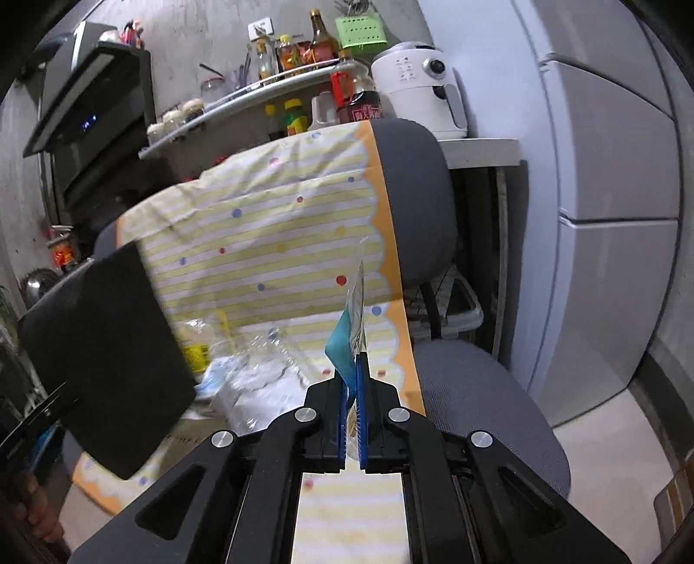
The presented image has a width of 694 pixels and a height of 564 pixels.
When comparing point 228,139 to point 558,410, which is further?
point 228,139

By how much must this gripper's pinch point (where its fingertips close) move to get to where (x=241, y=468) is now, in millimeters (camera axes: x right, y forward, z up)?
(-33, -67, -15)

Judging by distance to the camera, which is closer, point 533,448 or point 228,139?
point 533,448

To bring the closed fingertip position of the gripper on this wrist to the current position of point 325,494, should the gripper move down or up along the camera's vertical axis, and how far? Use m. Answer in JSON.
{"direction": "down", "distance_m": 0.159}

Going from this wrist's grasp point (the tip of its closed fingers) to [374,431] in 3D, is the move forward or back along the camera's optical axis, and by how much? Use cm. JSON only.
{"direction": "back", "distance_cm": 5.6}

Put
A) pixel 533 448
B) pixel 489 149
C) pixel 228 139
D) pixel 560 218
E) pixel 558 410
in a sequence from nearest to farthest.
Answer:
pixel 533 448 < pixel 560 218 < pixel 489 149 < pixel 558 410 < pixel 228 139

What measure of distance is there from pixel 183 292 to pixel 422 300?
41.5 centimetres

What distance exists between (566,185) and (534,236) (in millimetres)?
162

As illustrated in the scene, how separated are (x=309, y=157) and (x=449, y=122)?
0.369 metres

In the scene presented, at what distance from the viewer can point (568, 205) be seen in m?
0.301

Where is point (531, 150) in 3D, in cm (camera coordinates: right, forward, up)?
(33.5, 35.4, 26.7)

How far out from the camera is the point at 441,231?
37.1 centimetres

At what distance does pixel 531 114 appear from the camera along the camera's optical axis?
0.307 m

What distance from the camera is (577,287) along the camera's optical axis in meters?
0.342

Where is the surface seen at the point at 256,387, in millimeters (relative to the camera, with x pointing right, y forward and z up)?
(-138, 366, -137)

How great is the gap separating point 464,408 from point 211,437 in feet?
0.912

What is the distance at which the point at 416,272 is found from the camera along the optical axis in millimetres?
393

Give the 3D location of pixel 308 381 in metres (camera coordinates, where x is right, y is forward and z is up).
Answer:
(-0.059, 0.371, -0.123)

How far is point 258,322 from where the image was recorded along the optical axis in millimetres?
417

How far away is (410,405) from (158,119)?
4.119 ft

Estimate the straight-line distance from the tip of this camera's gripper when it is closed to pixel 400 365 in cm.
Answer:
25.7

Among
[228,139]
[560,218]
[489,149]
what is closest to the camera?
[560,218]

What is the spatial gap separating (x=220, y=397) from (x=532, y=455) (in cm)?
37.8

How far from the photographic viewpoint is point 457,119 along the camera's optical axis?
18.93 inches

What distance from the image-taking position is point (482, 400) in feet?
0.872

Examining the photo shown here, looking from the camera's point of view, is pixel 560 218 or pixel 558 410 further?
pixel 558 410

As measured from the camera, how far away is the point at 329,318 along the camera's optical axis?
0.412 metres
